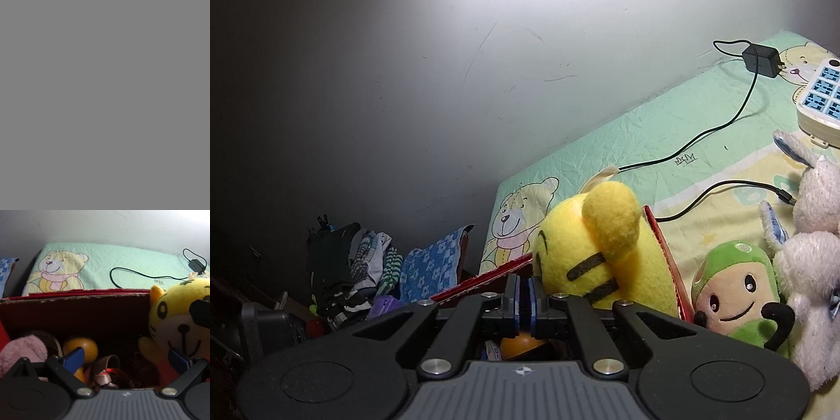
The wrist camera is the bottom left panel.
Prompt: the depth at point [102, 271]? Measure in inches.
Response: 16.2 inches.

Prompt: camera to point [131, 239] longer than camera to point [126, 286]?
Response: Yes.

Prompt: what depth is point [13, 262] at
Measure in inches.
Response: 15.9 inches.

Prompt: Please compute the straight-line distance between point [145, 332] and point [131, 239]. Measure in inches.
Response: 16.2 inches.

